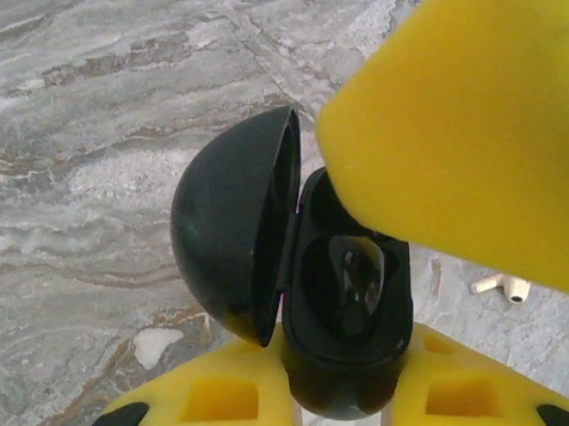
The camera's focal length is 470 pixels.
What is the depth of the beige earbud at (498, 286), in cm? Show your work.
Actual size ≈ 2.8 cm
Endpoints: (477, 280), (527, 294)
Size in pixels = √((527 - 477)² + (294 - 280)²) = 52 px
Distance from the camera = focal length × actual size / size in pixels = 470 × 2.8 / 52 = 25.3 cm
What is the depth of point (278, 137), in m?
0.08
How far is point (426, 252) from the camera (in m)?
0.28
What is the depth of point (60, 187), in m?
0.28
